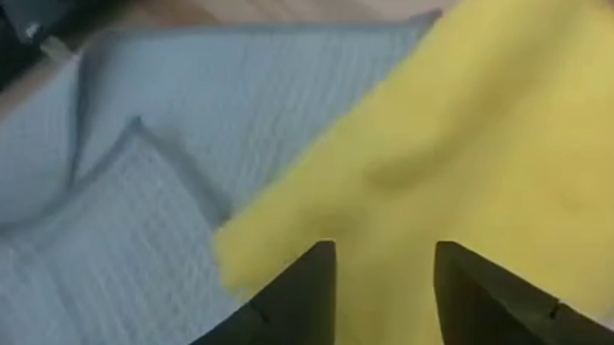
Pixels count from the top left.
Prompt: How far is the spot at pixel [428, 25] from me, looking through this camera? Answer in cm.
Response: 23.2 cm

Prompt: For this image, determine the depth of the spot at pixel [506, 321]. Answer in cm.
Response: 6.7 cm

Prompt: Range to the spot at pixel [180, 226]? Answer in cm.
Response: 23.4 cm

